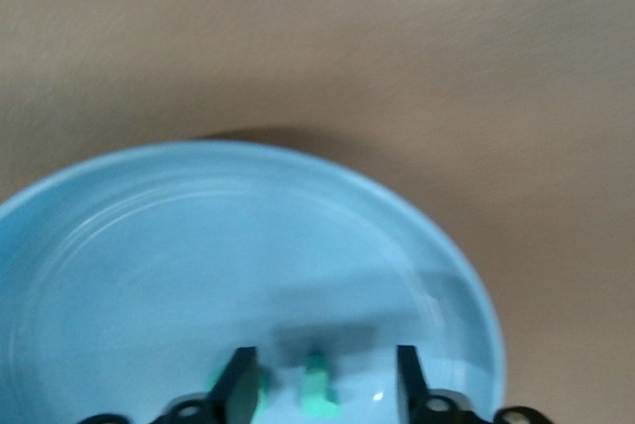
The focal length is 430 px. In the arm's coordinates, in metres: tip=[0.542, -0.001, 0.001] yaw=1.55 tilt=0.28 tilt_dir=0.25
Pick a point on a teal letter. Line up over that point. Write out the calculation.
Teal letter: at (320, 391)
Spot straight below the gripper: (326, 357)
Offset right in the picture ≈ -0.003 m
Offset up in the picture ≈ -0.011 m
Picture right, in the arm's axes = (cos(yaw), sin(yaw)) = (cos(1.55), sin(1.55)) = (0.021, 1.000)
Picture up, in the arm's axes = (-sin(yaw), cos(yaw)) = (-1.000, 0.021)
Move = offset right * picture right + offset up * picture up = -0.003 * (0.021, 1.000) + (-0.011) * (-1.000, 0.021) = (0.011, -0.003) m
Target = tip + move = (0.542, -0.001) + (0.011, -0.003) = (0.553, -0.004) m
Length of the move = sqrt(0.011^2 + (-0.003)^2) = 0.011 m
Already lined up (within 0.02 m)? 0.011 < 0.02, so yes
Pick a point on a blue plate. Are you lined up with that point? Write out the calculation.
Blue plate: at (128, 268)
Spot straight below the gripper: (326, 357)
Offset right in the picture ≈ -0.068 m
Offset up in the picture ≈ 0.043 m
Picture right, in the arm's axes = (cos(yaw), sin(yaw)) = (cos(1.55), sin(1.55)) = (0.021, 1.000)
Picture up, in the arm's axes = (-sin(yaw), cos(yaw)) = (-1.000, 0.021)
Move = offset right * picture right + offset up * picture up = -0.068 * (0.021, 1.000) + 0.043 * (-1.000, 0.021) = (-0.044, -0.067) m
Target = tip + move = (0.542, -0.001) + (-0.044, -0.067) = (0.498, -0.068) m
Length of the move = sqrt((-0.044)^2 + (-0.067)^2) = 0.080 m
Lined up (within 0.02 m)? 0.080 >= 0.02, so no
